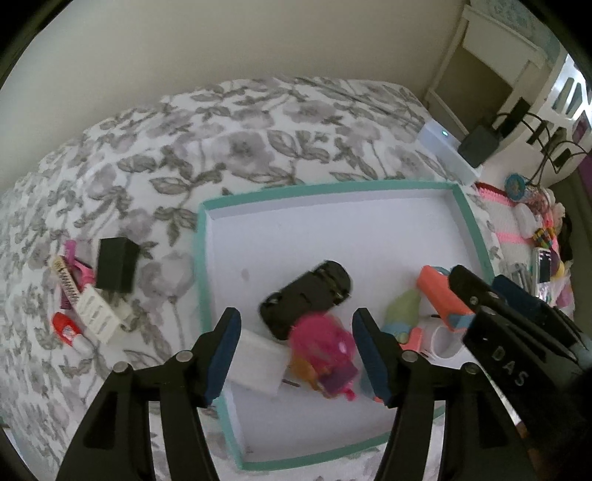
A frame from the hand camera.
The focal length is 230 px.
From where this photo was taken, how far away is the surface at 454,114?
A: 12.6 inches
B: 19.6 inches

A: 12.6 inches

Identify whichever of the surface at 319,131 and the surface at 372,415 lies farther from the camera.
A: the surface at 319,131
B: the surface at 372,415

A: the surface at 319,131

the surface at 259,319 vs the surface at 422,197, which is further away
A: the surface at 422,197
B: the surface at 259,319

A: the surface at 422,197

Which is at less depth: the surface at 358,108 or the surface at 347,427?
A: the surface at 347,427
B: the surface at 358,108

A: the surface at 347,427

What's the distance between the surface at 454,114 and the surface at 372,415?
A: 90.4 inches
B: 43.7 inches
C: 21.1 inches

C: 21.1 inches

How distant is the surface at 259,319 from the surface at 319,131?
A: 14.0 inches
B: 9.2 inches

B: 9.2 inches

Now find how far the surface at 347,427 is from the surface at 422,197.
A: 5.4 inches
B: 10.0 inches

B: 10.0 inches

